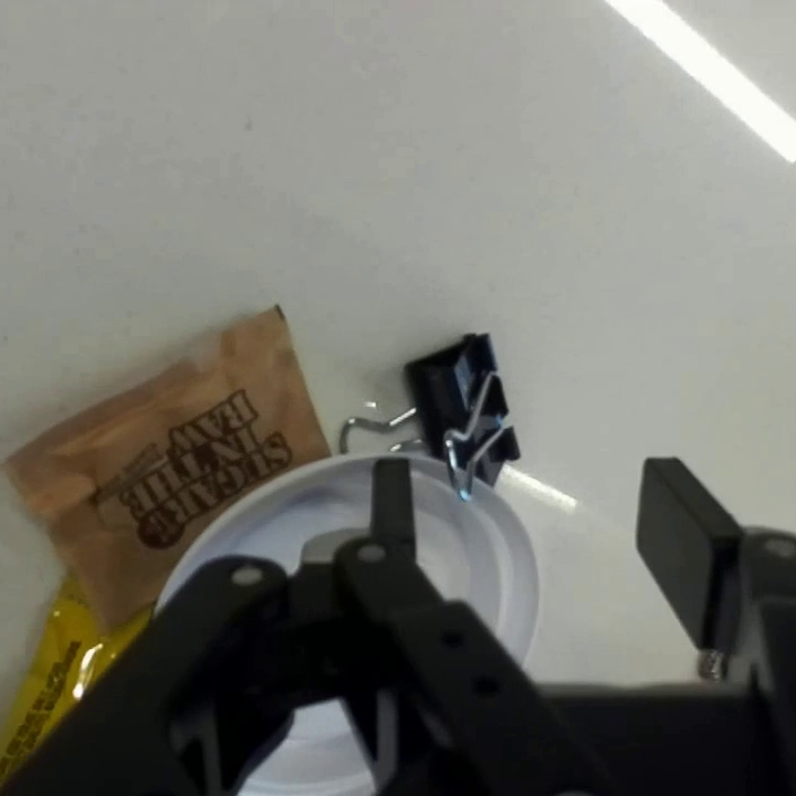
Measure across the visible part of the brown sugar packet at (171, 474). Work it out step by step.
Real span: about 5.8 cm
Edge pixels: (55, 546), (307, 391)
Span in the image = sqrt((307 - 55)^2 + (546 - 391)^2) = 296 px
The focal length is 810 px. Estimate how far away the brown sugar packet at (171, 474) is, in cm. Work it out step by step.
Depth = focal length * real span / span in the image = 810 * 5.8 / 296 = 15.9 cm
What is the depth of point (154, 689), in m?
0.094
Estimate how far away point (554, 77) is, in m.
0.181
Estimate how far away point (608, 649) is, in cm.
22.7
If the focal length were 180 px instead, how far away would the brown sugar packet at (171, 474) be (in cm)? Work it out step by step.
Depth = focal length * real span / span in the image = 180 * 5.8 / 296 = 3.5 cm
